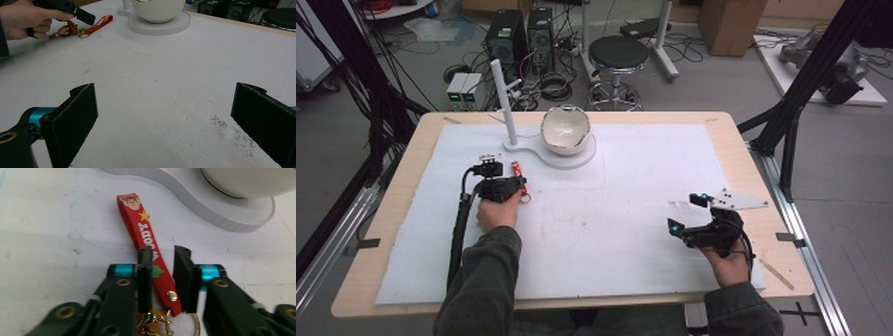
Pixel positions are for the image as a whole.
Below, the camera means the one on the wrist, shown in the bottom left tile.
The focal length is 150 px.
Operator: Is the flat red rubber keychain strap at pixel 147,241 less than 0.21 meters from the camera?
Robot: yes
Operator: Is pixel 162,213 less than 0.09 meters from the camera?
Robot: no
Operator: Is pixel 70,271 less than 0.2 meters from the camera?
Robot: yes
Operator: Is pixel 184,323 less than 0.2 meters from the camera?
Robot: yes
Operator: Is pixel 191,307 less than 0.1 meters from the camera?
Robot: yes
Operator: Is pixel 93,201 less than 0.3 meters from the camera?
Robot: yes
